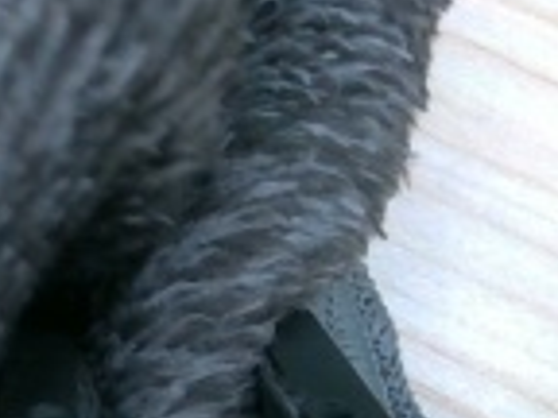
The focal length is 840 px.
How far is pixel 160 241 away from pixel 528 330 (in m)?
0.078

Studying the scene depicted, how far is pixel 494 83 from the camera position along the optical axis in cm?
15.8

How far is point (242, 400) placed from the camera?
0.085m

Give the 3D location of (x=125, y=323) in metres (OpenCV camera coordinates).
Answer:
(-0.016, 0.012, 0.086)

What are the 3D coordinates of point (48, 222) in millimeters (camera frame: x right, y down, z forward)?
(-19, 1, 69)

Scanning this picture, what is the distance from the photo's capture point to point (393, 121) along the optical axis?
9.8 centimetres

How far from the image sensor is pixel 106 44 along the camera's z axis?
0.260 ft

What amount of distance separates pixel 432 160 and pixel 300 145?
61mm

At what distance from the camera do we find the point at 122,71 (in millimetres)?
81

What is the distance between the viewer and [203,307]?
87 mm

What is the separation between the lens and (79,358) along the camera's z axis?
0.084 metres

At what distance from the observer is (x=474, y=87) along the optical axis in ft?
0.516

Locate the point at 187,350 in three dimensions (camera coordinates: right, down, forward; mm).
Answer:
(-9, 14, 85)

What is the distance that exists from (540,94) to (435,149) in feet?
0.072

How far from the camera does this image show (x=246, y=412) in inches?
3.32

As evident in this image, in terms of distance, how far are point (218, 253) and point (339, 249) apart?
0.044 ft
